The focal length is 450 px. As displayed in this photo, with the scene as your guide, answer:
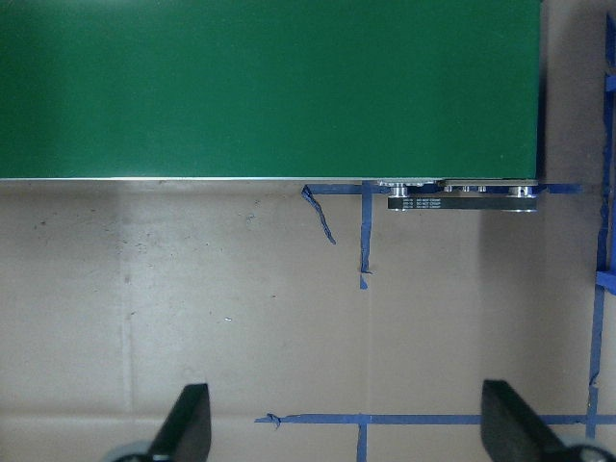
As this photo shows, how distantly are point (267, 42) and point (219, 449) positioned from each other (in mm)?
404

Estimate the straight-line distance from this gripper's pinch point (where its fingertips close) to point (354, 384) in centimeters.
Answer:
32.2

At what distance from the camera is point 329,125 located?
1.232 ft

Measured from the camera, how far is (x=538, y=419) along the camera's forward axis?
0.392ft

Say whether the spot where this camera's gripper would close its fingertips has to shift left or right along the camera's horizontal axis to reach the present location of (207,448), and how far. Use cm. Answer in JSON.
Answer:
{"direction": "left", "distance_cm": 4.5}

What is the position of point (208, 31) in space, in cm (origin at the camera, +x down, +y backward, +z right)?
(-16.6, -37.1, -8.4)

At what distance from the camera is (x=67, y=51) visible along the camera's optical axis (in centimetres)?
37.5

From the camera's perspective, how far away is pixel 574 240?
44.8 centimetres

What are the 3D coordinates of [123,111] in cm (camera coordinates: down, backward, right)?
(-10.1, -37.7, -15.7)

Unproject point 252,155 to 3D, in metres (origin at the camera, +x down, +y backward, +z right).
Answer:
(-0.064, -0.378, -0.048)

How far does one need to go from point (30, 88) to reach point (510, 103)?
40.4 cm

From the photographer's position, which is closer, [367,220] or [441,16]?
[441,16]

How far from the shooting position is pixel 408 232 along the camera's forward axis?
451 millimetres

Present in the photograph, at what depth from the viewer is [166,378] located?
0.467 metres

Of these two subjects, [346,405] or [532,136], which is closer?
[532,136]

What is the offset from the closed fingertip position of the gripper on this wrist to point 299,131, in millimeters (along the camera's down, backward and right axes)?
(-141, -216, -20)

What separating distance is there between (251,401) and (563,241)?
0.358 meters

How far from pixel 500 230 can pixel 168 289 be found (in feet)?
1.121

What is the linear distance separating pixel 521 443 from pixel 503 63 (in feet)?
1.100

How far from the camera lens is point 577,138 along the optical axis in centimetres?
44.0

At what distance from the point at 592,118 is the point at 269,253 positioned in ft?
1.137

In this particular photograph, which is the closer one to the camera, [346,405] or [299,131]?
[299,131]

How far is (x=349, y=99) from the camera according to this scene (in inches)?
14.72

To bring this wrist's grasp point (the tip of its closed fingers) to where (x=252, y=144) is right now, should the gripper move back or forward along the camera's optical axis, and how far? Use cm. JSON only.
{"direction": "forward", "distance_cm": 21.7}

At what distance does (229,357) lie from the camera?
46.4 centimetres
